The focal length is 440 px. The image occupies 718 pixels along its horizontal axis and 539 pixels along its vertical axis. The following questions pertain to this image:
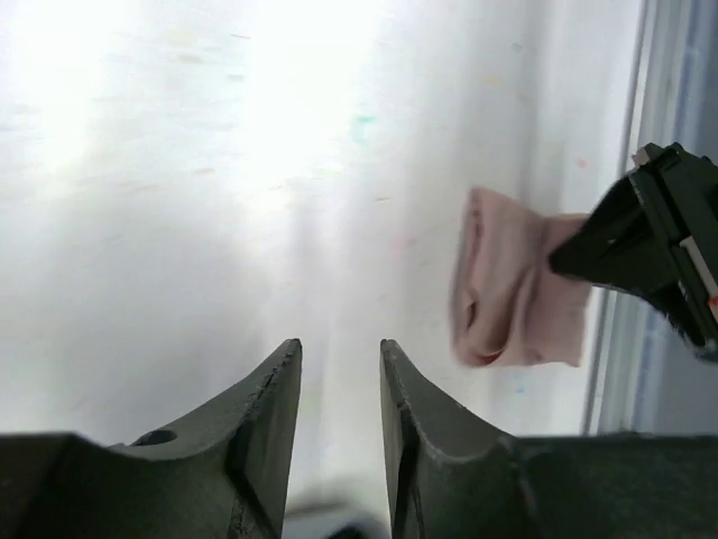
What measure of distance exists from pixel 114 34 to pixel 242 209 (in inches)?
3.13

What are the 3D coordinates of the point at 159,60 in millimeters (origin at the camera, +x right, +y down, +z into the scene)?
(-82, -84, 171)

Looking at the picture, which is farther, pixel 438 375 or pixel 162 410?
pixel 438 375

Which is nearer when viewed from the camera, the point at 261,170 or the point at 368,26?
the point at 261,170

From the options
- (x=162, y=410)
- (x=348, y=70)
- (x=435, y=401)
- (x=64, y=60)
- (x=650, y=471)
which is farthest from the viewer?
(x=348, y=70)

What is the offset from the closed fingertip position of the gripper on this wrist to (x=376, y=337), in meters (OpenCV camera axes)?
(0.014, 0.010, 0.086)

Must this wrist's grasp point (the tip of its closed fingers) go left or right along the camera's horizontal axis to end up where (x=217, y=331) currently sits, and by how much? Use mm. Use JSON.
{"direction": "left", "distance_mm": 57}

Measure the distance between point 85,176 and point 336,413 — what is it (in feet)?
0.507

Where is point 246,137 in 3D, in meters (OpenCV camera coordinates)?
(-0.052, -0.059, 0.190)

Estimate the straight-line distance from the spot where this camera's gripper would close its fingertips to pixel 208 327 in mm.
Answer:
73

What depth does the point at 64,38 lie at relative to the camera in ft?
0.509

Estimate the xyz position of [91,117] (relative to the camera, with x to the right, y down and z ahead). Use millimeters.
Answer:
(-102, -58, 161)

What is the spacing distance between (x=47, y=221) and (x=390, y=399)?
0.142 metres

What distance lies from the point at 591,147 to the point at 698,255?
6.18 inches

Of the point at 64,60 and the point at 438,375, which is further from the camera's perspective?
the point at 438,375

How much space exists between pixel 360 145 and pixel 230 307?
0.331ft

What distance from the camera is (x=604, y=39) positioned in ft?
1.024

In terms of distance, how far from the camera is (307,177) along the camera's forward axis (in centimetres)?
20.6

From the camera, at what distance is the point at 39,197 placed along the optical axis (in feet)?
0.510

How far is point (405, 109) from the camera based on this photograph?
0.757 feet

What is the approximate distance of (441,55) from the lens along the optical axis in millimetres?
240

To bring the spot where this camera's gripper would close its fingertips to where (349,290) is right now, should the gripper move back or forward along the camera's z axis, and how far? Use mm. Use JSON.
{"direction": "forward", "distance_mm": 75}

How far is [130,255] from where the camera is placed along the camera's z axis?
0.563 ft

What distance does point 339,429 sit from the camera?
228 mm

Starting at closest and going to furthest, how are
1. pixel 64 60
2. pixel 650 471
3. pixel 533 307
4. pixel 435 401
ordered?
pixel 650 471, pixel 435 401, pixel 64 60, pixel 533 307

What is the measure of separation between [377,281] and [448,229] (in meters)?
0.055

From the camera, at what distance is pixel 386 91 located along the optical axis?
0.224 metres
